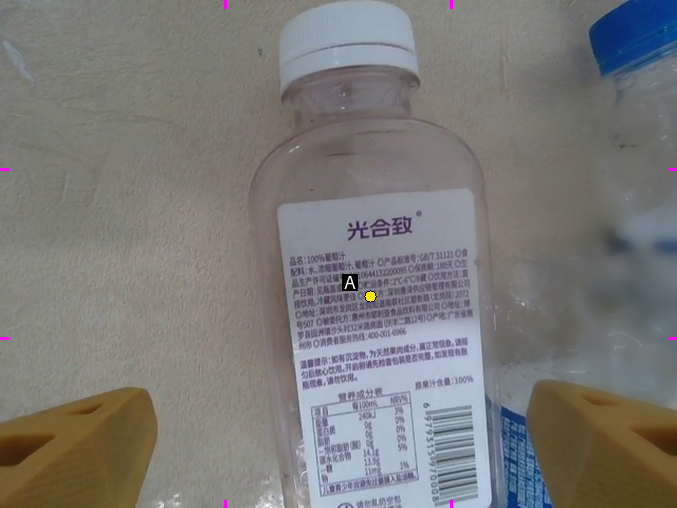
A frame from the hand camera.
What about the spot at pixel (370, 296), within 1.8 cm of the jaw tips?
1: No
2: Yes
1: No
